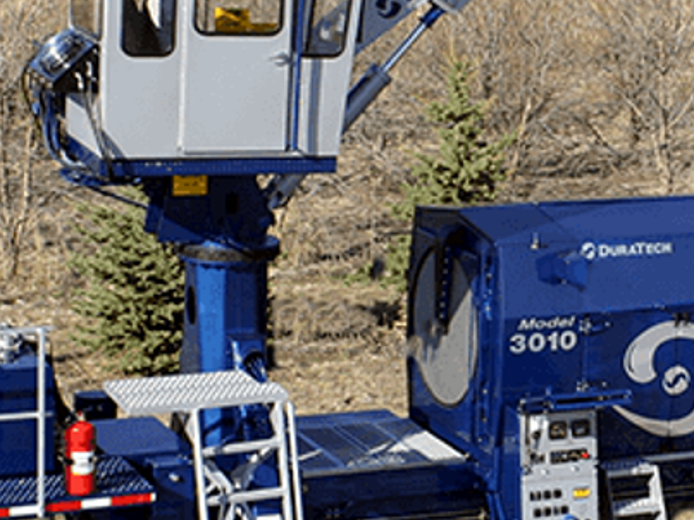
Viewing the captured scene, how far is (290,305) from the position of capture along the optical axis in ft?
63.8

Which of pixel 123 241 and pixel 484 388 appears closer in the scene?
pixel 484 388

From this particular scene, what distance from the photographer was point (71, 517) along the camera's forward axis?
11.4 metres

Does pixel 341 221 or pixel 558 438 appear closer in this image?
pixel 558 438

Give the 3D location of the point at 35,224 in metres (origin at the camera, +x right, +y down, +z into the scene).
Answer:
(-3.55, -0.42, 21.39)

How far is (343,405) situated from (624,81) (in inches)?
373

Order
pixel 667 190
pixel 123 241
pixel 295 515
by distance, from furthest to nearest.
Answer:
pixel 667 190
pixel 123 241
pixel 295 515

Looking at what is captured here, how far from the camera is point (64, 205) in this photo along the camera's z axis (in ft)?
80.4

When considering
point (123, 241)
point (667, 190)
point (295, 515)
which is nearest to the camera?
point (295, 515)

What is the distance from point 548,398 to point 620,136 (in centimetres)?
1746

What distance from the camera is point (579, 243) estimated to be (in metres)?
11.3

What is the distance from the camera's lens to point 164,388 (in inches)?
421

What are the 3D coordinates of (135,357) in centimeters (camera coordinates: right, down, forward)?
(-188, 87, 1664)

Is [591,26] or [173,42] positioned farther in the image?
[591,26]

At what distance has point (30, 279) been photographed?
2080 cm

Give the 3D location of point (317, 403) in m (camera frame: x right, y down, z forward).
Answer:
(-0.24, 1.24, 15.79)

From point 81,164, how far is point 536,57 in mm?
12700

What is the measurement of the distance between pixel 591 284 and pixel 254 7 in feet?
8.90

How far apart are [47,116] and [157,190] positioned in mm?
894

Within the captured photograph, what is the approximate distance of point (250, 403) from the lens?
10342 mm

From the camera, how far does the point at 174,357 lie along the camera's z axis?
16813 mm

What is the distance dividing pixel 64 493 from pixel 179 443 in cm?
98

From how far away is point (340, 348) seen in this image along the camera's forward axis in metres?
17.7
